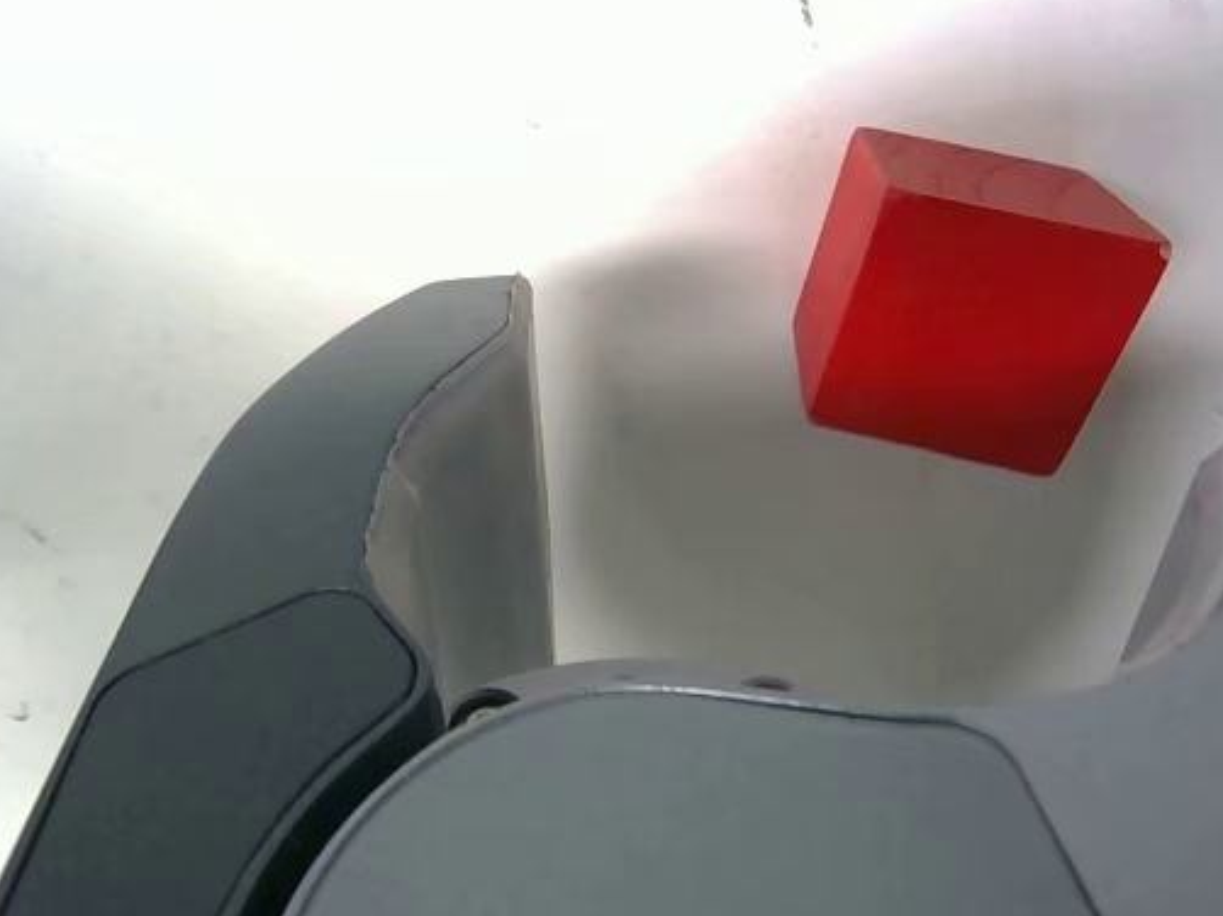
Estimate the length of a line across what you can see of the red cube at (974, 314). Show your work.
Actual size ≈ 5.2 cm
Opposite edges: (942, 455), (1012, 156)
Size in pixels = √((1012 − 942)² + (455 − 156)²) = 307 px
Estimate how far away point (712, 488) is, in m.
0.208
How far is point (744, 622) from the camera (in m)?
0.222
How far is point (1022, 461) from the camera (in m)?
0.148
